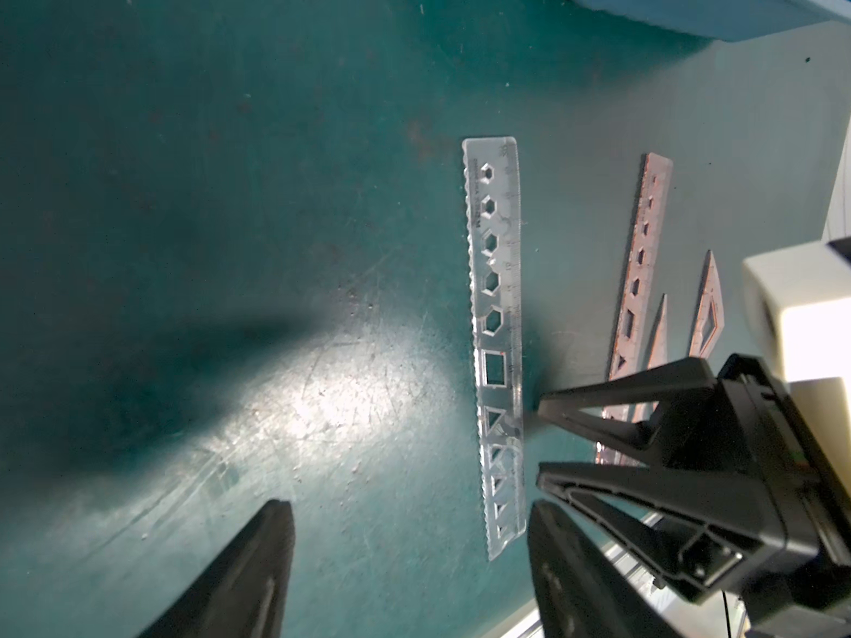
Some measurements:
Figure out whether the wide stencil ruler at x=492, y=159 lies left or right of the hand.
right
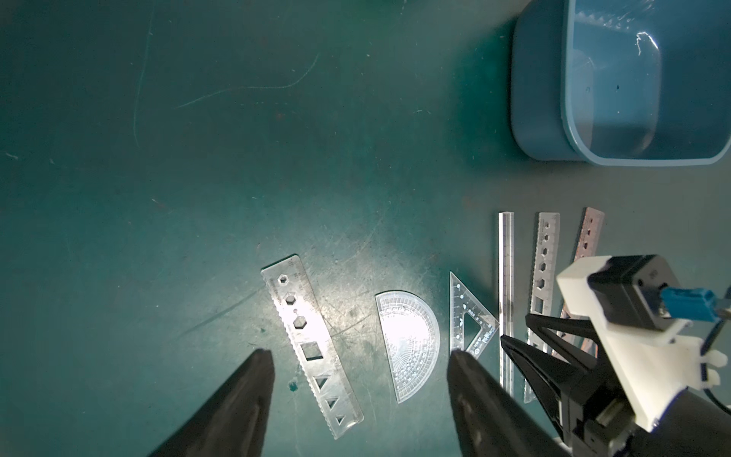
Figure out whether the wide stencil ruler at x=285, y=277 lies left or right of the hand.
left
